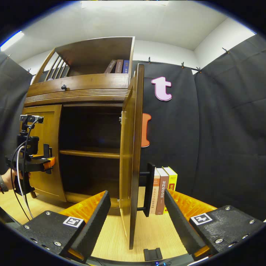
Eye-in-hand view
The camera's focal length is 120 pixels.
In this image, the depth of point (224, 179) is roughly 63.3 cm.
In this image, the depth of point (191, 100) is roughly 101.7 cm.
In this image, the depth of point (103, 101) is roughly 46.3 cm.
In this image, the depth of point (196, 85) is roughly 106.3 cm.
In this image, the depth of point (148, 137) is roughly 101.4 cm.
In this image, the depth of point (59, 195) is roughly 42.7 cm.
